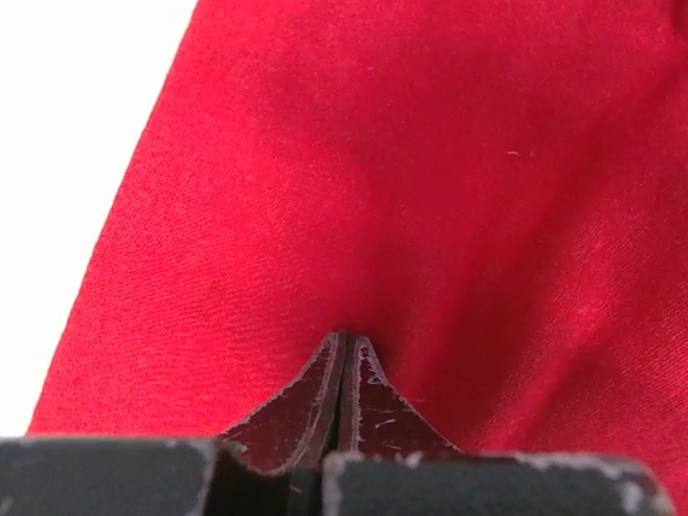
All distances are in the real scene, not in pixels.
distance between the point at 437,340 and the point at 683,163:
7 centimeters
the point at 687,262 observed depth:
12 centimeters
depth at the point at 145,253:
13 centimeters
